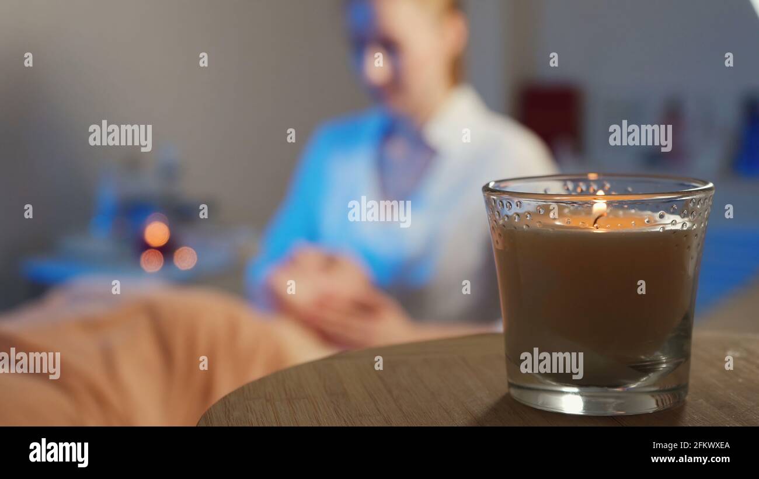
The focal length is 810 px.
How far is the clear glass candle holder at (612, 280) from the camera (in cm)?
52.0
